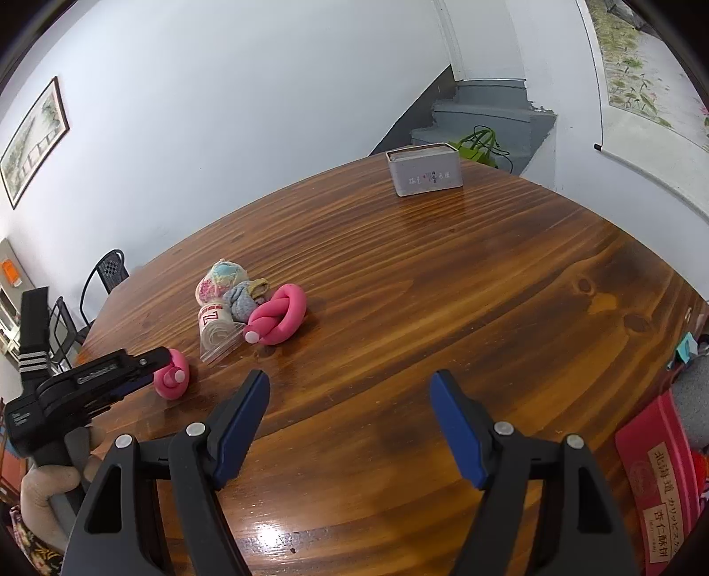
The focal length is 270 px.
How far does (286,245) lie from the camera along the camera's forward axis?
37.4 centimetres

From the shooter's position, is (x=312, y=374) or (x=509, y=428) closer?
(x=509, y=428)

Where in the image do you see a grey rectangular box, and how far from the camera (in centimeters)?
[425,170], 35.6 centimeters

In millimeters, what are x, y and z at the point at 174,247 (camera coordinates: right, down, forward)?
(-455, -144, 594)

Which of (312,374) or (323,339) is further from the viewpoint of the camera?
(323,339)

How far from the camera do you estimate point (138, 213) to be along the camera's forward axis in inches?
57.20

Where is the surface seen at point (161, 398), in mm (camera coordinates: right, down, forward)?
(-196, 101, 222)

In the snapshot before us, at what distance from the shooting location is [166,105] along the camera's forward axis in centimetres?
108.4

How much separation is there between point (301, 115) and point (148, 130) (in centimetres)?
104.2

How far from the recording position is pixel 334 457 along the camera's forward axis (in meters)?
0.148

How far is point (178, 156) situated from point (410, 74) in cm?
163.0

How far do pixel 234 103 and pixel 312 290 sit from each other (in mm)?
1680

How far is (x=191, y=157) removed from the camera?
1.364 metres

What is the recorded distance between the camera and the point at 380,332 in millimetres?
212

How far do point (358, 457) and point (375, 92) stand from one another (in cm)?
191.7

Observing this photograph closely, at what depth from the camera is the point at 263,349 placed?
0.236m

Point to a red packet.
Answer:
[655, 488]

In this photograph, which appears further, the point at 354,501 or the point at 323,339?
the point at 323,339

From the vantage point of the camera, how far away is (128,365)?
143 millimetres
